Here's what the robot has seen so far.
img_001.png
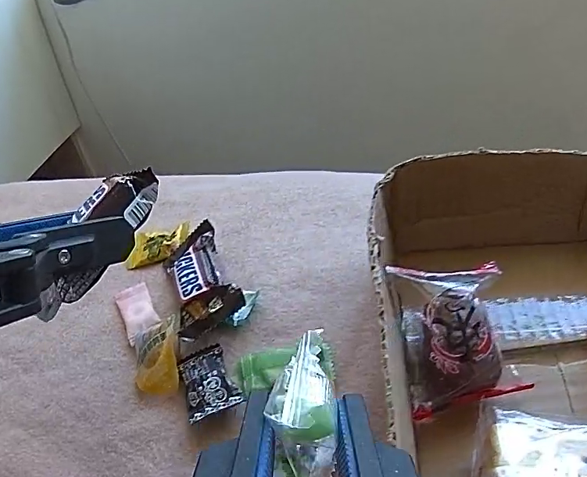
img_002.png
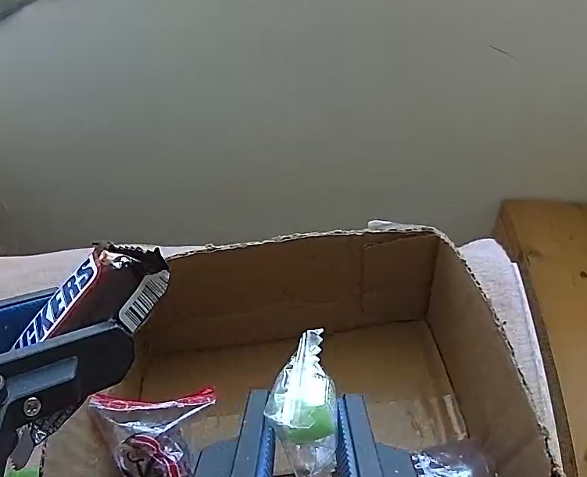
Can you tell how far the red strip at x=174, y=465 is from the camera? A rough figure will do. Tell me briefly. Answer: Looks like 16 cm.
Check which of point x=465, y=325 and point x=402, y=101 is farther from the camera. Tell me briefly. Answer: Farther: point x=402, y=101
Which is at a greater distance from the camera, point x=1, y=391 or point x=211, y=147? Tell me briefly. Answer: Probably point x=211, y=147.
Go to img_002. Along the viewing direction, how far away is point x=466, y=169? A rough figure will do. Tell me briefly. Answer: About 69 cm from the camera.
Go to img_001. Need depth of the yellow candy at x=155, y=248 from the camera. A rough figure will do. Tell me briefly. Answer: 31 cm or so.
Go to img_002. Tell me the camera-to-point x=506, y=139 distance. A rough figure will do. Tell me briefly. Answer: 65 cm from the camera.
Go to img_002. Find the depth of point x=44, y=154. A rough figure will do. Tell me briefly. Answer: The depth is 72 cm.
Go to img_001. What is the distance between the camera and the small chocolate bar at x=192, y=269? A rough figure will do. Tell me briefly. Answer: The small chocolate bar at x=192, y=269 sits about 27 cm away.
